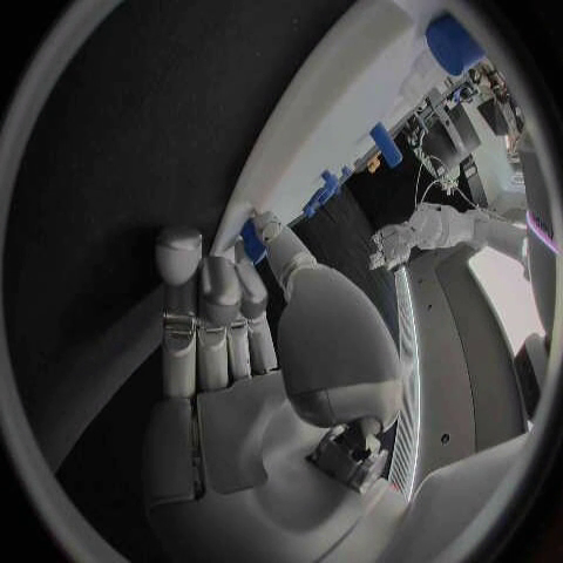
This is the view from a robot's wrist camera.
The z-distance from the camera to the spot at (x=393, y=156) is 0.11 m.
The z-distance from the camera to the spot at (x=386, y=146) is 0.11 m.
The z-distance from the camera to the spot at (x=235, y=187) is 0.08 m.
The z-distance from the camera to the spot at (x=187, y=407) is 0.07 m.
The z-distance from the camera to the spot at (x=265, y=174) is 0.07 m.
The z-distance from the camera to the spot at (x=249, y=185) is 0.08 m.
